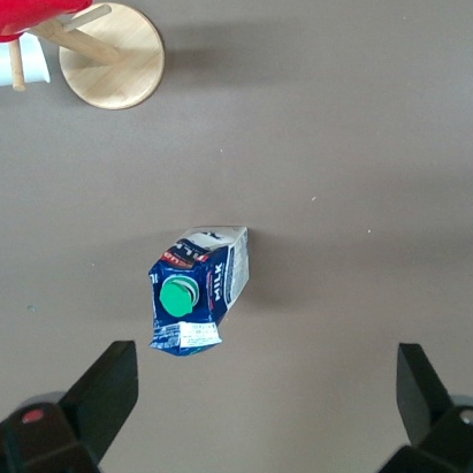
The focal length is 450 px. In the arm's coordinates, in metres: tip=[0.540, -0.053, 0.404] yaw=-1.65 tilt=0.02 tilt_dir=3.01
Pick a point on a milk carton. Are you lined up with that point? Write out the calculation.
Milk carton: at (200, 276)
Spot straight below the gripper: (287, 216)
Gap right in the picture ≈ -0.074 m
Gap up in the picture ≈ -0.028 m
Picture right, in the arm's axes = (cos(yaw), sin(yaw)) = (cos(-1.65), sin(-1.65)) = (-0.079, -0.997)
Picture up, in the arm's axes = (-sin(yaw), cos(yaw)) = (0.997, -0.079)
Move = gap right × picture right + gap up × picture up = -0.074 × (-0.079, -0.997) + (-0.028) × (0.997, -0.079) = (-0.022, 0.076) m
New position = tip + move = (0.540, -0.053) + (-0.022, 0.076) = (0.518, 0.023) m
Length of the move = √((-0.022)² + 0.076²) = 0.079 m
Lined up (within 0.02 m)? 0.079 ≥ 0.02, so no
